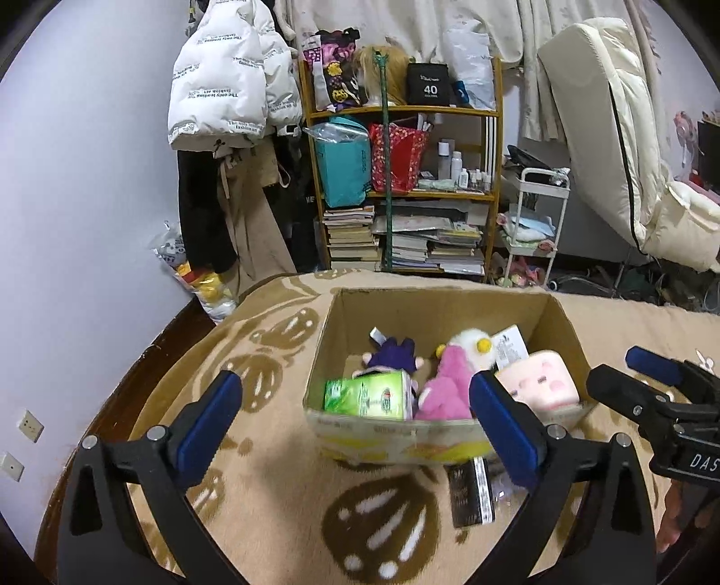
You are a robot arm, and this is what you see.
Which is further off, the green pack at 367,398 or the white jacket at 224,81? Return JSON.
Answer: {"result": "white jacket"}
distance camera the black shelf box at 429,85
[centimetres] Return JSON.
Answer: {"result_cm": 72.8}
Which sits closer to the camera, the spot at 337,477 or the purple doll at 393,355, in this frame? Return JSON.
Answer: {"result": "spot at 337,477"}
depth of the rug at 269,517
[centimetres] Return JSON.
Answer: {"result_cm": 19.5}
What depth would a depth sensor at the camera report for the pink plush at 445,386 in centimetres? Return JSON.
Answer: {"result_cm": 22.6}
